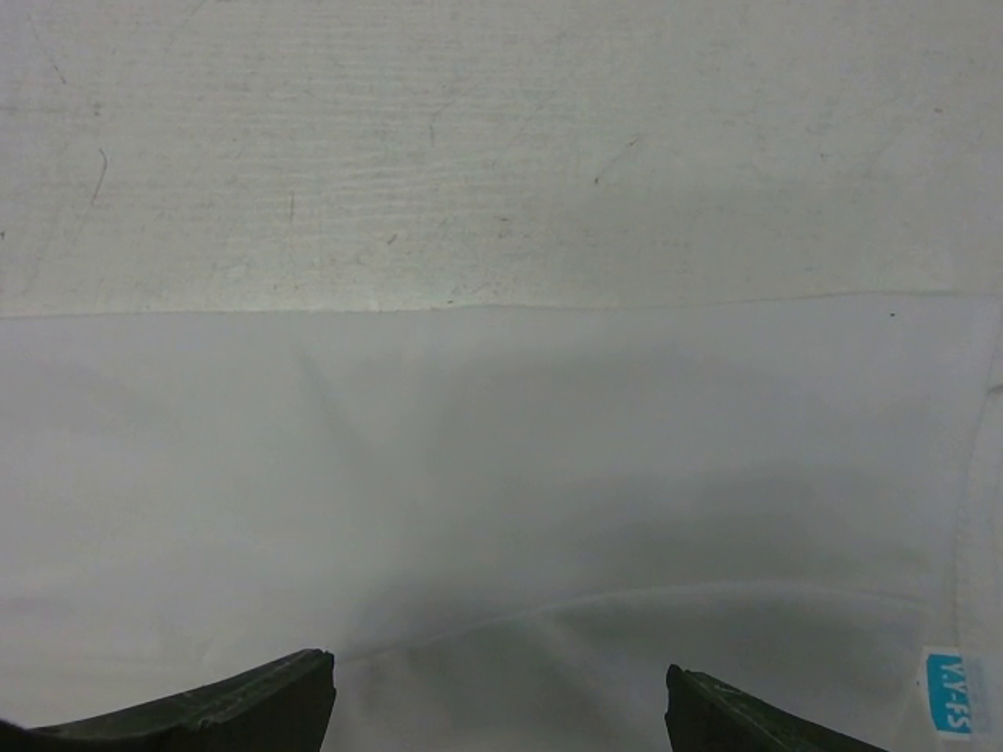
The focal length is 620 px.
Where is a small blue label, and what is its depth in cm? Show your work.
Pixel: (945, 669)
Edge pixels: (927, 696), (968, 693)
Size in the image = sqrt((968 - 927)^2 + (696 - 693)^2) = 41 px
Physical size: about 1.1 cm
Depth = focal length * physical size / size in the image = 620 * 1.1 / 41 = 16.6 cm
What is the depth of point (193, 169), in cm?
19.1
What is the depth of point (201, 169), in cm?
19.1
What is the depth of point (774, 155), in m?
0.189
